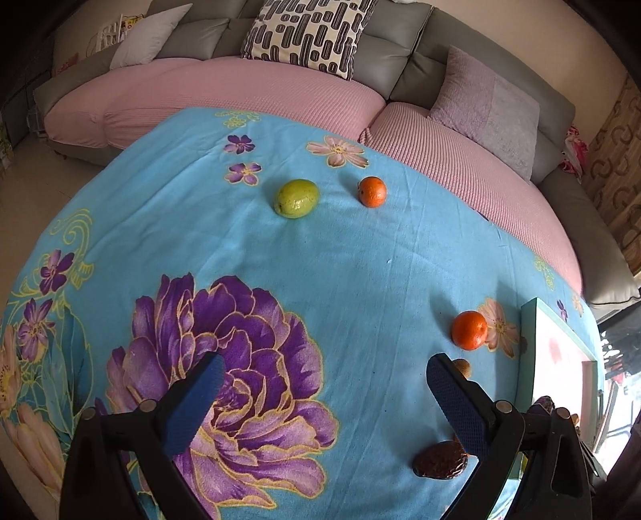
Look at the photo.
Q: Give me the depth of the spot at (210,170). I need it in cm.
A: 23.8 centimeters or so.
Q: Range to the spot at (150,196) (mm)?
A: The spot at (150,196) sits about 199 millimeters away.
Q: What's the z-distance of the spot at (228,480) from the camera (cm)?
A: 11.5 centimeters.
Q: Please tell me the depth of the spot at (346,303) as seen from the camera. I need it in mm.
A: Around 205 millimeters.
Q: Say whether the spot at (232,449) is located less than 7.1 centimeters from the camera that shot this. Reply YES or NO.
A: NO.
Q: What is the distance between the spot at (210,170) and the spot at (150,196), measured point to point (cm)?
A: I'd say 7.5 centimeters.
